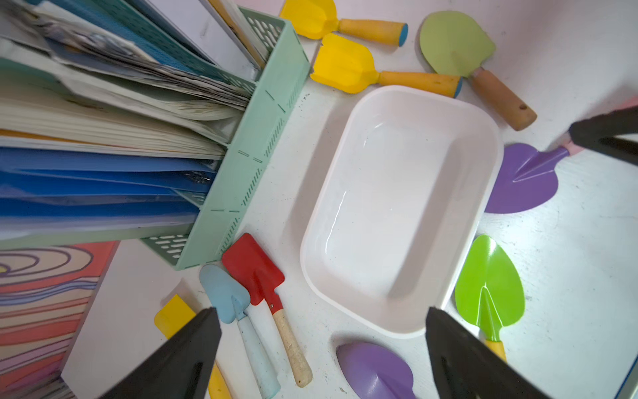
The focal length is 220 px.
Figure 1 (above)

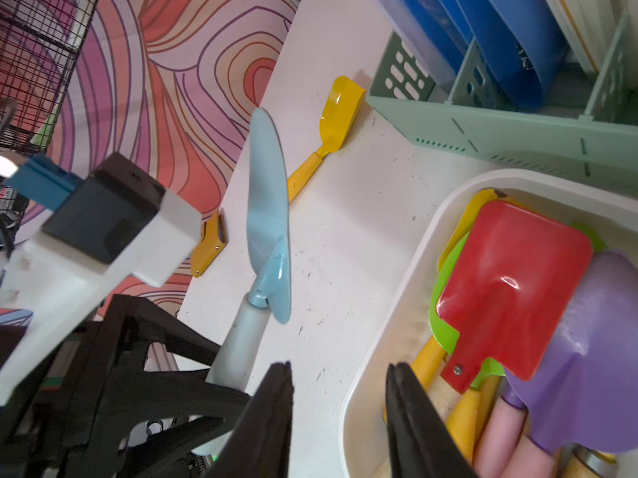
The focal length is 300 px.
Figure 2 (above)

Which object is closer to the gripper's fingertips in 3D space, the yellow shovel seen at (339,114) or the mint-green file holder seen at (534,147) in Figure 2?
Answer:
The mint-green file holder.
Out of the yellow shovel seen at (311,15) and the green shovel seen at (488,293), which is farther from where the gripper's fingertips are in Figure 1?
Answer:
The yellow shovel.
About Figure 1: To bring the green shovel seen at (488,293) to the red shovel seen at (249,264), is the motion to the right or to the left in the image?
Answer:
Left.
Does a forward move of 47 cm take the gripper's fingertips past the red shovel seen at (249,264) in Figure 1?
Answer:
Yes.
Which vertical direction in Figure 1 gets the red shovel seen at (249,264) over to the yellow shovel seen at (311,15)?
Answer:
Up.
